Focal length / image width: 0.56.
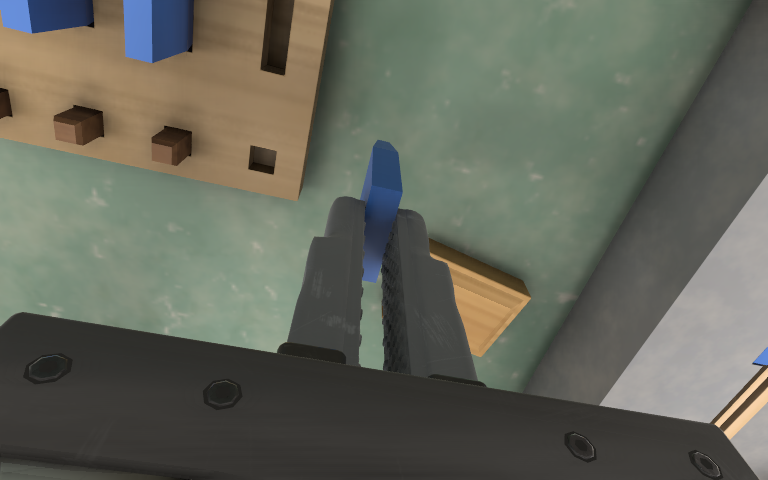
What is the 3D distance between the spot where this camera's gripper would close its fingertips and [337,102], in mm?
116

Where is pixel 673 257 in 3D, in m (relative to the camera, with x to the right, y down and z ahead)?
(0.155, 0.009, 0.236)

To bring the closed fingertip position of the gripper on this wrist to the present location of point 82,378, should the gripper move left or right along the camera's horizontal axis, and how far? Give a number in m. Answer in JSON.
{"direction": "left", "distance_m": 0.033}

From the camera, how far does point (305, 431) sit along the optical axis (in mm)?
55

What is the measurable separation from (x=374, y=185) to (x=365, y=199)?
0.044 ft

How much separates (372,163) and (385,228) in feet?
0.081

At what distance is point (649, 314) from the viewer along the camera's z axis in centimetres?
24.4

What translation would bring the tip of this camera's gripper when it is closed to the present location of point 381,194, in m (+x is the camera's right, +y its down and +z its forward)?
(0.003, -0.010, -0.014)

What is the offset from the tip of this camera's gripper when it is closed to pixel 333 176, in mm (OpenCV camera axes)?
(-27, -34, 111)

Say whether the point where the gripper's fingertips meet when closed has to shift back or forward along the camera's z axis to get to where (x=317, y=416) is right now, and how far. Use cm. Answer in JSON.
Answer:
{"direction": "back", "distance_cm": 9.6}

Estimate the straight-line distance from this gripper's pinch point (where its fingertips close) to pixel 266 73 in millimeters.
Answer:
113

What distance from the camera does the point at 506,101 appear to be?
0.243m

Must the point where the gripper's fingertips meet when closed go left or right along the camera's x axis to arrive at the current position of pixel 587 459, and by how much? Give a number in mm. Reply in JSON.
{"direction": "right", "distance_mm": 32}

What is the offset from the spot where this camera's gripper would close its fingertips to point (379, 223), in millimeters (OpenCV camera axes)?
(2, -1, -9)

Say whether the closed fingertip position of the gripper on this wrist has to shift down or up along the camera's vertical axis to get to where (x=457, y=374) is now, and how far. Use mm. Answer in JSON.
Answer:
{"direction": "down", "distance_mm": 31}

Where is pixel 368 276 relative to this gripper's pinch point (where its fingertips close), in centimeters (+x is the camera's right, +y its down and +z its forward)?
(-0.2, 1.7, 0.2)

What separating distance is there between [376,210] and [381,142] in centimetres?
5.0

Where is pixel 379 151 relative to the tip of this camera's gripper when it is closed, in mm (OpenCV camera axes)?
(2, -29, 13)

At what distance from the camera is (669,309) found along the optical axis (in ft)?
0.760

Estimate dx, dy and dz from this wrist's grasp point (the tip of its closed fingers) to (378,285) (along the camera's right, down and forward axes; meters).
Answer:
(0.000, 0.035, 0.152)
